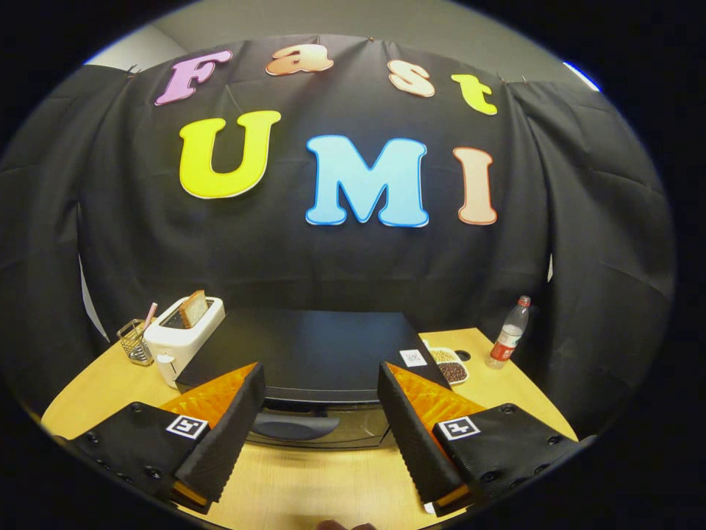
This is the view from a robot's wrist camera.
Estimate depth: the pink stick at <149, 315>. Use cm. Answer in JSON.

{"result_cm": 39.4}

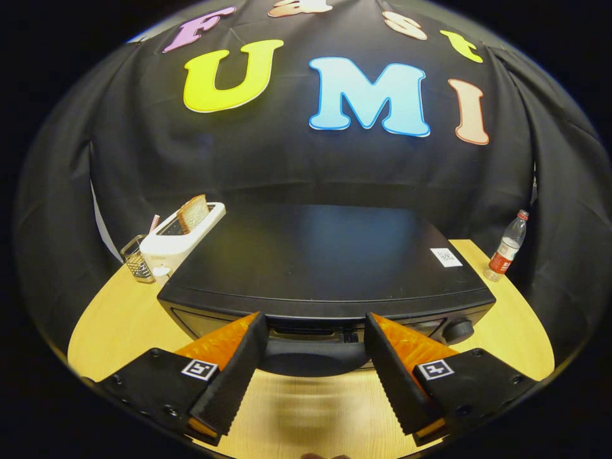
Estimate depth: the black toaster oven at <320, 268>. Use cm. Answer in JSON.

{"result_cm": 17.8}

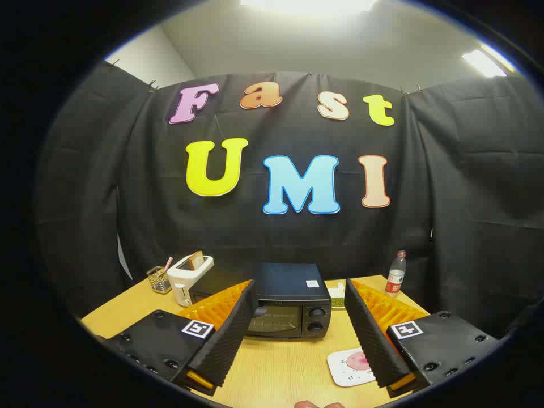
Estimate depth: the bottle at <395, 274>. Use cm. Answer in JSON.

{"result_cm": 48.9}

